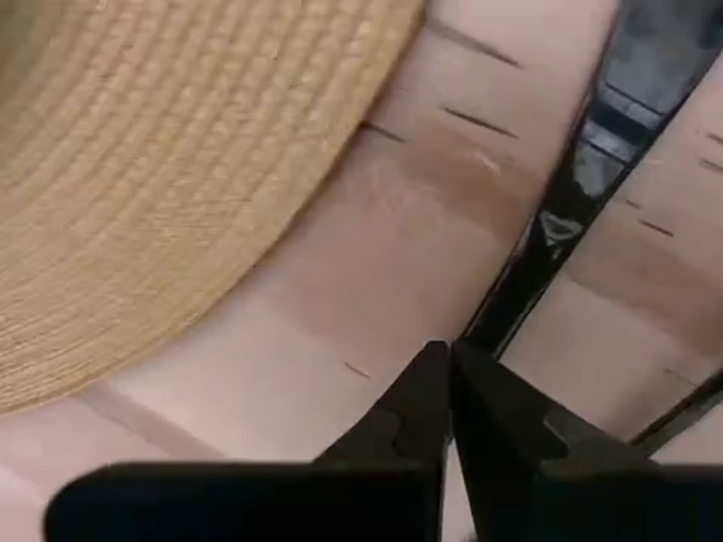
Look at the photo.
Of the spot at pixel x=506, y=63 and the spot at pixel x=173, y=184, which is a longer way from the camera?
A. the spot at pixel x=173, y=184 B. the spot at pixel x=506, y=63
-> A
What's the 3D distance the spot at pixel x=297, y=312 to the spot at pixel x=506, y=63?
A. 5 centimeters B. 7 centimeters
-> B
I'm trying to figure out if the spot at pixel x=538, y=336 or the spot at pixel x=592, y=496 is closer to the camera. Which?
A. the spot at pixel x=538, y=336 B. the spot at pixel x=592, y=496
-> B
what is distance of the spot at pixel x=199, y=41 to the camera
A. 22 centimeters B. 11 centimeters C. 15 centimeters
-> B
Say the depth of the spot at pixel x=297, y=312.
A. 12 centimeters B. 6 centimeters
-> A
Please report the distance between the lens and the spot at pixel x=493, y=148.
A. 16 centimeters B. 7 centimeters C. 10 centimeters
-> C
